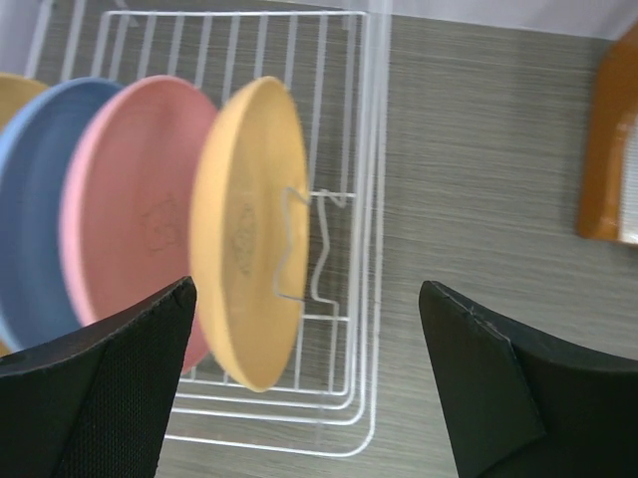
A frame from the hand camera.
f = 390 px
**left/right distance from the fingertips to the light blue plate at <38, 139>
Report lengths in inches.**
6.3 in left

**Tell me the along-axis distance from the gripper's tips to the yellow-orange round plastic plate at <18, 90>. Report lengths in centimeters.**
16.9 cm

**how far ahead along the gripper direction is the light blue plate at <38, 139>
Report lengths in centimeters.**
11.1 cm

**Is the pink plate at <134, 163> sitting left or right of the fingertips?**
Left

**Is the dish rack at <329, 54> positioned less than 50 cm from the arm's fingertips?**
Yep

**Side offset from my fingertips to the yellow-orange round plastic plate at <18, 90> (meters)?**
0.201 m left

